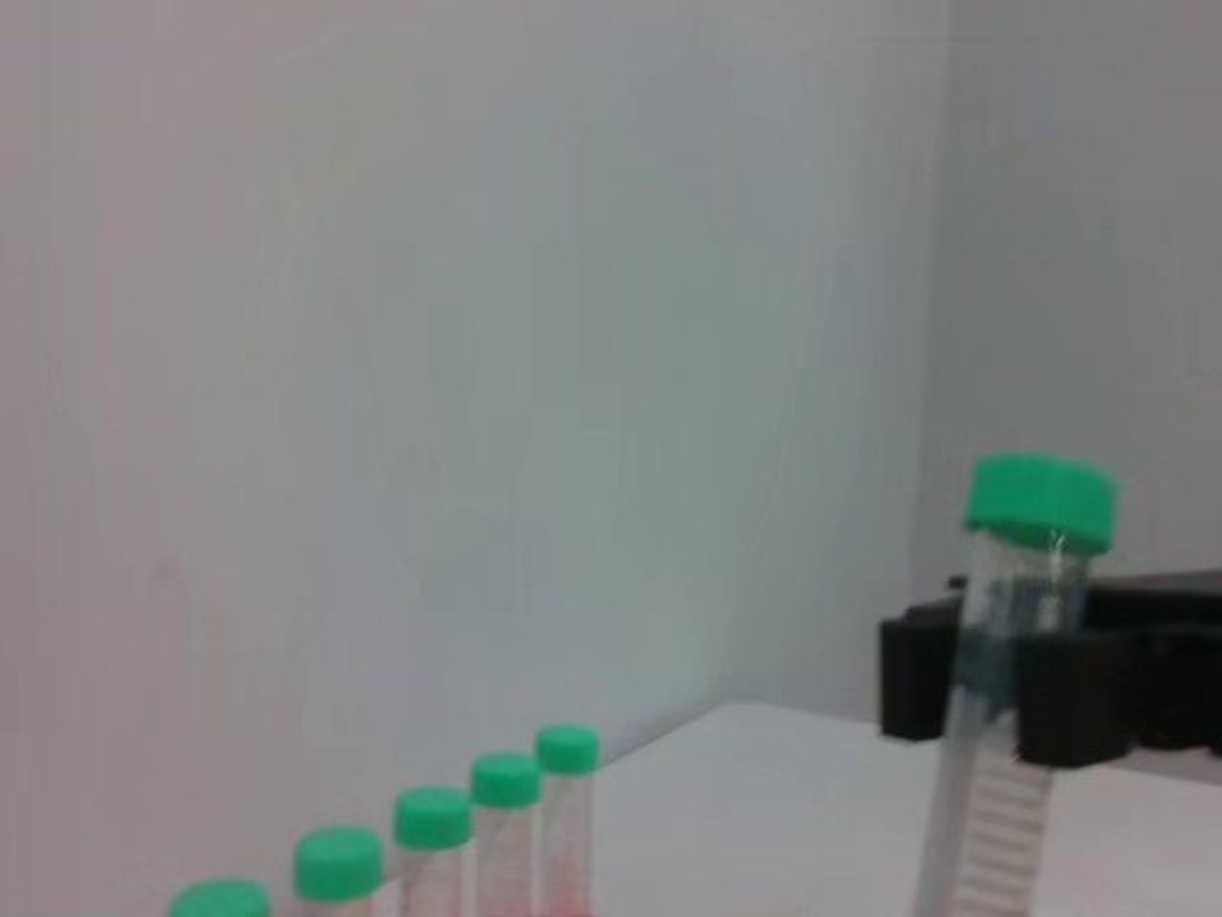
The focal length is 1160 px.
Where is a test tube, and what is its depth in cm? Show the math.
Location: (337, 860)
Edge pixels: (294, 871), (382, 871)
Size in the image = 382 − 294 = 88 px
Actual size ≈ 2.2 cm
Distance from the camera = focal length × actual size / size in the image = 1160 × 2.2 / 88 = 29.0 cm
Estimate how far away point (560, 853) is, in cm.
38.1
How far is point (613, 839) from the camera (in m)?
0.677
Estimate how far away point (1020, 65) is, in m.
1.278
